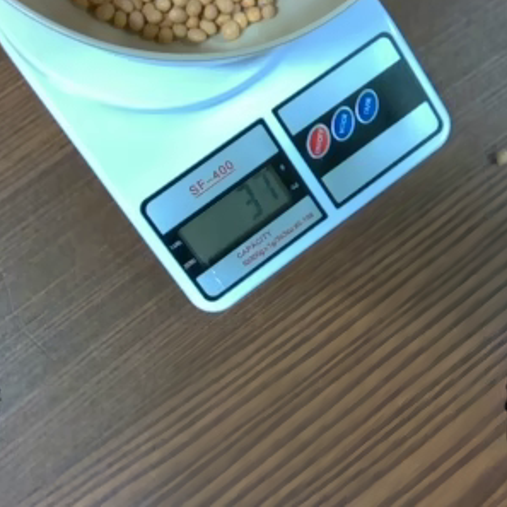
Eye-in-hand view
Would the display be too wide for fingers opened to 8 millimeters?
yes
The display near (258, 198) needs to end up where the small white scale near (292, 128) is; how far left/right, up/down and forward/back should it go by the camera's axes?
right by 15 millimeters; up by 32 millimeters; forward by 1 millimeter
